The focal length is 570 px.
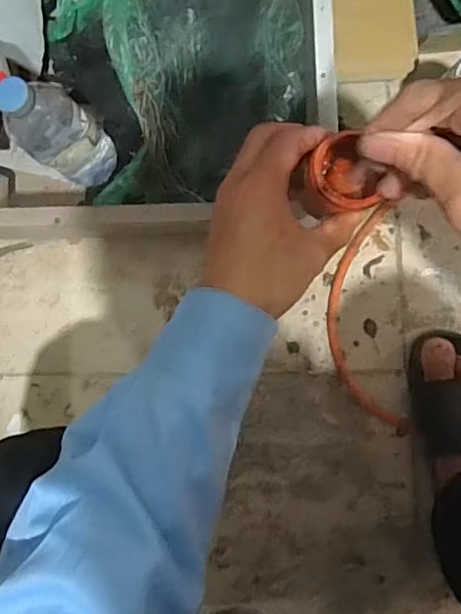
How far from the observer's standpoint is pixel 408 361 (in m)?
0.67

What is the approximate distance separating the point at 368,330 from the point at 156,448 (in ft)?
1.33

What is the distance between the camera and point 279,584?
0.69 m

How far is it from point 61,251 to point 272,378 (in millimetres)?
286

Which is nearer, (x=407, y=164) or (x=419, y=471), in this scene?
(x=407, y=164)

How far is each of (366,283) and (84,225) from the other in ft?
1.09

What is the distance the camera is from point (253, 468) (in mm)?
678

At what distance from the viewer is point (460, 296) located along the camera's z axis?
0.67 meters

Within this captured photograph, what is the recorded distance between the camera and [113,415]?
328 mm

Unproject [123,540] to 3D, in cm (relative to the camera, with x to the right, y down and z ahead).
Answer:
(-5.5, 11.5, 30.2)

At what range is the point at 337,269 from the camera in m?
0.66

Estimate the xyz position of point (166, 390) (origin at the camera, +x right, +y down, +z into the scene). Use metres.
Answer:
(-0.038, 0.046, 0.333)

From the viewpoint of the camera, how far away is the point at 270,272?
344mm

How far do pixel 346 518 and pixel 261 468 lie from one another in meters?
0.11

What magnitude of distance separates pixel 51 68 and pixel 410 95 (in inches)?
19.66

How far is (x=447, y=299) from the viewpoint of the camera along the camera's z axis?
0.67 metres

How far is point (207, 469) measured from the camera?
343 mm

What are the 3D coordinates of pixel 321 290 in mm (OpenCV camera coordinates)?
(101, -23, 666)

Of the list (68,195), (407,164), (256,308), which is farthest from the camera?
(68,195)

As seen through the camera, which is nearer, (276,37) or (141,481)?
(141,481)

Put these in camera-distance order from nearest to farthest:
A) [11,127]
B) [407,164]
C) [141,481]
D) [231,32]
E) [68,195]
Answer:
[407,164], [141,481], [11,127], [231,32], [68,195]

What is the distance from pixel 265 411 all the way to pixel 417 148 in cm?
44.9

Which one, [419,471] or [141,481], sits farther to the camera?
[419,471]
